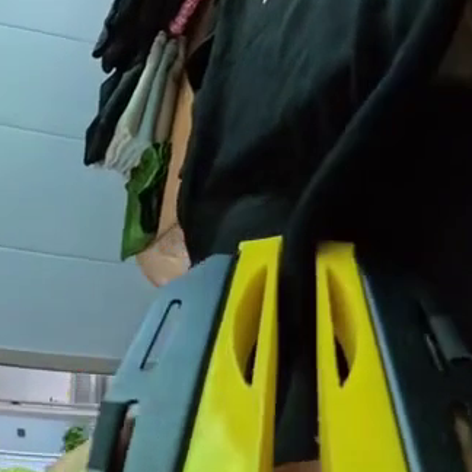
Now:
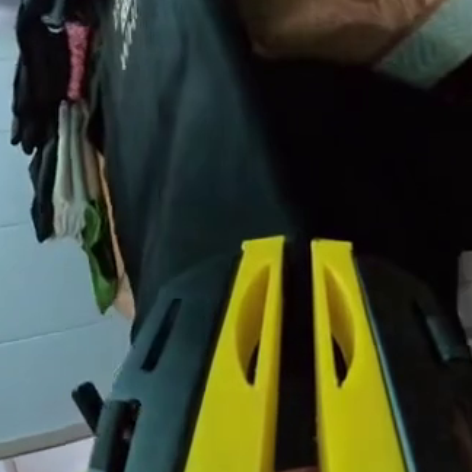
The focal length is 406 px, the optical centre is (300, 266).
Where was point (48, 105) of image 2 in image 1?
[146, 30]
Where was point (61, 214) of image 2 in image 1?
[119, 145]
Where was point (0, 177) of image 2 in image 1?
[65, 84]
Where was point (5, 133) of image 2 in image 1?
[87, 42]
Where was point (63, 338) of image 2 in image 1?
[72, 266]
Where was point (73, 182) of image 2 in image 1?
[143, 117]
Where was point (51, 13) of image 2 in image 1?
out of view
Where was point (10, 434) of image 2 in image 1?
out of view
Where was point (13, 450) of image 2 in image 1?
out of view
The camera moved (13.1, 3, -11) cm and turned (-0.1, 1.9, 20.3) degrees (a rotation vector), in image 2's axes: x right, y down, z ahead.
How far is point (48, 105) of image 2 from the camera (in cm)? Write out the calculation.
In image 1: (146, 30)
Lens distortion: too large to triangulate
Estimated depth ≈ 138.2 cm
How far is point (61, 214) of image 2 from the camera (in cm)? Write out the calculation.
In image 1: (119, 145)
Lens distortion: too large to triangulate
Estimated depth ≈ 139.2 cm
